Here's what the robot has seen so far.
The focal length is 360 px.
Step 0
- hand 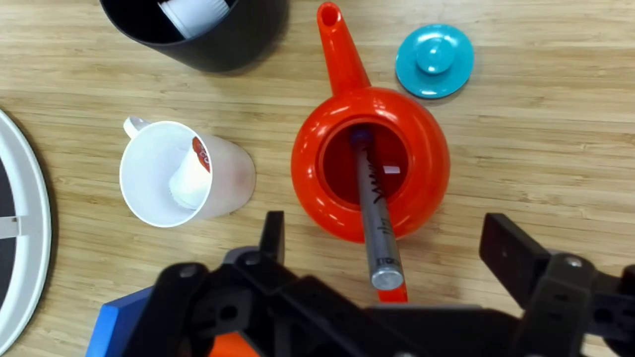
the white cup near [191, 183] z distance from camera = 27.6 cm
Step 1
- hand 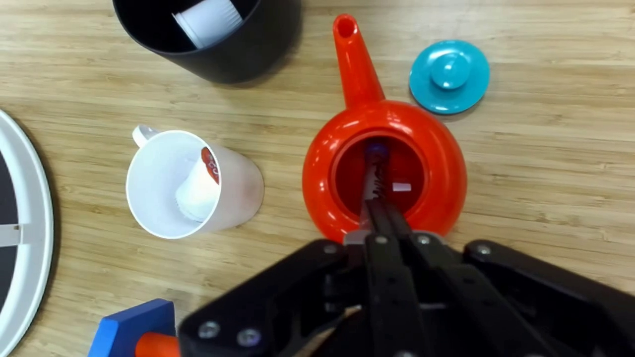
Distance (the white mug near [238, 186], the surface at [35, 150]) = 26.7 cm
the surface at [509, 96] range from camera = 27.0 cm
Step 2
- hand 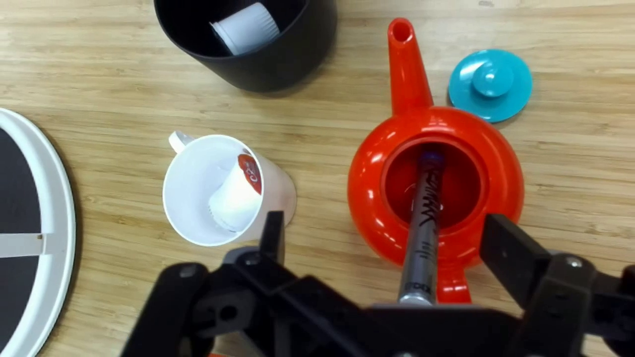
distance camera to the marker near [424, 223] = 18.0 cm
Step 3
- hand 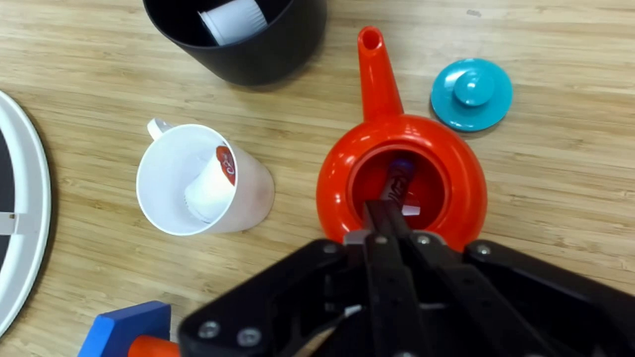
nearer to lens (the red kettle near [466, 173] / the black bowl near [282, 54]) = The red kettle
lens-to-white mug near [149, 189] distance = 24.6 cm
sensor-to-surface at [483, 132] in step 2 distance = 20.3 cm
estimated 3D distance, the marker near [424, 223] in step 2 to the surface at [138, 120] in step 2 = 30.0 cm
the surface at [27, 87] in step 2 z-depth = 39.9 cm
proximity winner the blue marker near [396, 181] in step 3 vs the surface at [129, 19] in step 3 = The blue marker near [396, 181] in step 3
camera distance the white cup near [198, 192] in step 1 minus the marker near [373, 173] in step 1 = 5.6 cm
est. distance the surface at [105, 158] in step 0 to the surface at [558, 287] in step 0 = 38.2 cm
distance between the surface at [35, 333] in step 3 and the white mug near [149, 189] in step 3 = 22.1 cm
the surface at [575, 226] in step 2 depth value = 25.1 cm
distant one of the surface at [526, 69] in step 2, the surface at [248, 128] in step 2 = The surface at [248, 128] in step 2
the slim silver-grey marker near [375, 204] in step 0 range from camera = 18.6 cm
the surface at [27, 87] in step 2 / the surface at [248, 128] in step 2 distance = 27.2 cm
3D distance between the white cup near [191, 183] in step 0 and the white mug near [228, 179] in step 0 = 3.4 cm
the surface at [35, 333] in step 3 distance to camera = 33.8 cm
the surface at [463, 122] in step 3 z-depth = 26.9 cm
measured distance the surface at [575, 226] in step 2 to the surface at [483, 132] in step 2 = 11.4 cm
